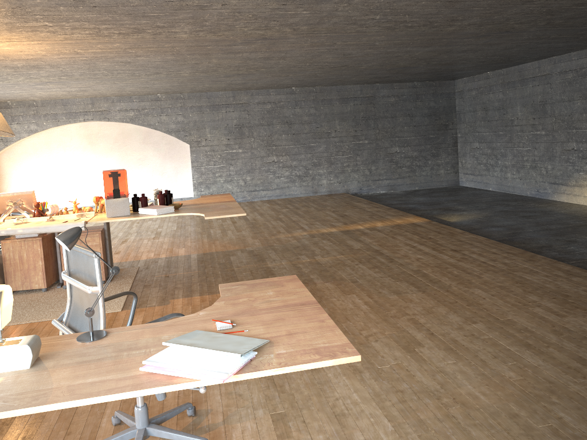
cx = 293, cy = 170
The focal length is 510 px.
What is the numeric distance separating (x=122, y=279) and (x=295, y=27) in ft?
10.6

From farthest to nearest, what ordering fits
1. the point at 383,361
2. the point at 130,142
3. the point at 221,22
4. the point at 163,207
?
the point at 130,142
the point at 163,207
the point at 221,22
the point at 383,361

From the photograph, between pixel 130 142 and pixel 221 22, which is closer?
pixel 221 22

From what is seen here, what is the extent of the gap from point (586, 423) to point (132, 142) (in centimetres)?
1036

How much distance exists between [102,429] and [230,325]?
1.27 meters

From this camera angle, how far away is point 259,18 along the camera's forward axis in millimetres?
4646

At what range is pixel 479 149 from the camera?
1158 centimetres

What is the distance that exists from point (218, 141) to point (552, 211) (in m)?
6.80

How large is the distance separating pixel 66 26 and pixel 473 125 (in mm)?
9570

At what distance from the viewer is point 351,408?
102 inches

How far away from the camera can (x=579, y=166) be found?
863 cm

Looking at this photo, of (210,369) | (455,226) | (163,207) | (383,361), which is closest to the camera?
(210,369)

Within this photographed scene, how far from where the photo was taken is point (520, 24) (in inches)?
229

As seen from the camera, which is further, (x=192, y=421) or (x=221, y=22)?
(x=221, y=22)

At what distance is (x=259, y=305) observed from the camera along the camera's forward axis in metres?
2.06

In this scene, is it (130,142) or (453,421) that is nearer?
(453,421)

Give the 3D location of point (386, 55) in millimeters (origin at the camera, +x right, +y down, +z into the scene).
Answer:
(1369, -1710, 7483)

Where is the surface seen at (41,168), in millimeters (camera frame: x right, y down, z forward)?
(-5436, -46, 10916)

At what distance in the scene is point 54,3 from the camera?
3.77 meters

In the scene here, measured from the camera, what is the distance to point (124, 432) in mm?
2307

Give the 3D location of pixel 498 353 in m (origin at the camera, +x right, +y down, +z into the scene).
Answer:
(1.26, 1.12, 3.10)

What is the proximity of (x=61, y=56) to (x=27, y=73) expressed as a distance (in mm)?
1401

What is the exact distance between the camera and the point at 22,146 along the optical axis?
1082cm
